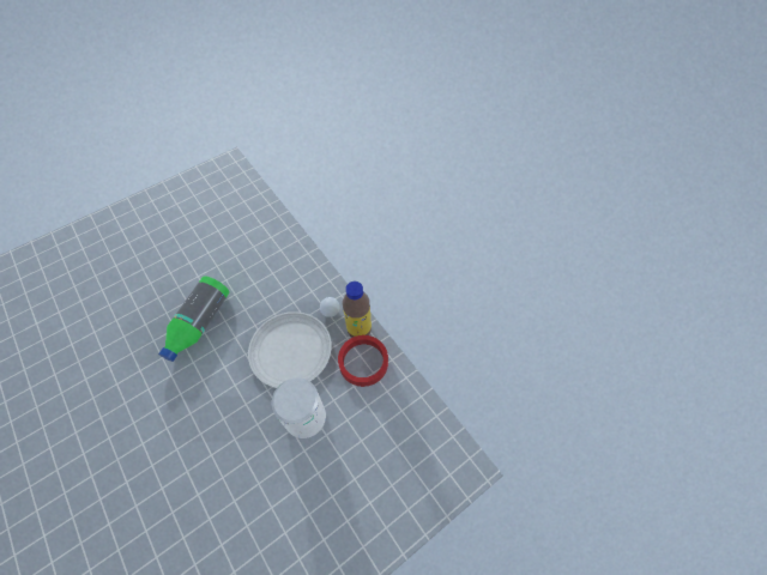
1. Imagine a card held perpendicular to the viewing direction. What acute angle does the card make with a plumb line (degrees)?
59
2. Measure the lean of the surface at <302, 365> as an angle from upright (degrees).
90
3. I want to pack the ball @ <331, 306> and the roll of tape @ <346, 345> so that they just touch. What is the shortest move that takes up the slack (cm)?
6.3
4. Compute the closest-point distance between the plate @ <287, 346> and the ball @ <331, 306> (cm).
1.4
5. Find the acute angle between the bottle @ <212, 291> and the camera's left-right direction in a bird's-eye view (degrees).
68
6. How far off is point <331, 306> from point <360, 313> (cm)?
10.8
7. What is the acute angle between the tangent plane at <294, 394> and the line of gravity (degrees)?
90
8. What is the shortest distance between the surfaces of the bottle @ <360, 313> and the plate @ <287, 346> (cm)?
3.6
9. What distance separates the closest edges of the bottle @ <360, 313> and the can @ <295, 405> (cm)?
13.7
